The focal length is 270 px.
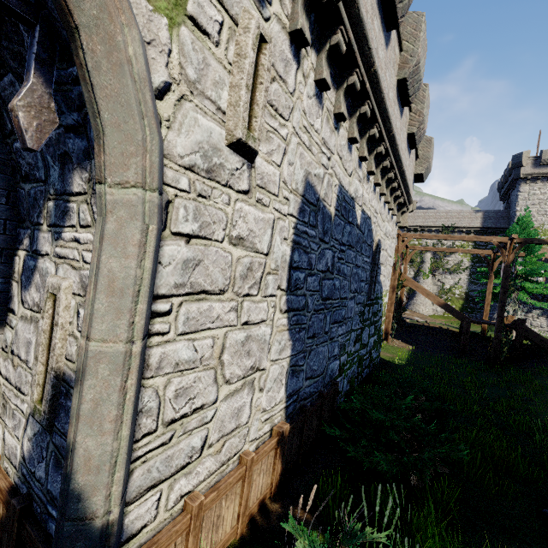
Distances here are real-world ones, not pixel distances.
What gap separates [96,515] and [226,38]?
4.47 m

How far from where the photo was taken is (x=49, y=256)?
3.03 metres

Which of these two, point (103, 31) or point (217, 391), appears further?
point (217, 391)

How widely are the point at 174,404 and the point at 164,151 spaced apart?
8.20ft

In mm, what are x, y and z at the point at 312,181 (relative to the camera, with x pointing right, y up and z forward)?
(709, 1714, 5102)

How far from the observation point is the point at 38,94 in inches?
83.7

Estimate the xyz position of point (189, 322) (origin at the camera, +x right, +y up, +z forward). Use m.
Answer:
(-0.90, -0.52, 2.92)

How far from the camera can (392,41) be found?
6.93 metres

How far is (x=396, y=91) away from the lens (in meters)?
7.93

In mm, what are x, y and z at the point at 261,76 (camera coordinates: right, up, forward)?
(-149, 2366, 3285)

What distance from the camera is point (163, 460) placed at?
2.84 m

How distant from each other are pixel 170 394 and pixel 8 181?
11.0ft

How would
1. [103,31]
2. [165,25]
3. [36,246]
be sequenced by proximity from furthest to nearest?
[36,246]
[165,25]
[103,31]

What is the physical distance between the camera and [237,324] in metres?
3.63

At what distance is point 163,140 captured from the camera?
2410 mm

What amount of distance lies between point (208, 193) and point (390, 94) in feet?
23.2

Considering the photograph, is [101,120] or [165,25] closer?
[101,120]

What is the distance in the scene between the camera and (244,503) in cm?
392

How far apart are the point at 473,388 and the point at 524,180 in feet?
125

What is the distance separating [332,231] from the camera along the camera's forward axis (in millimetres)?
6316

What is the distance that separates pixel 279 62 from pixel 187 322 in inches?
143

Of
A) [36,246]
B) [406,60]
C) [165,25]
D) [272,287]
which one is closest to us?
[165,25]
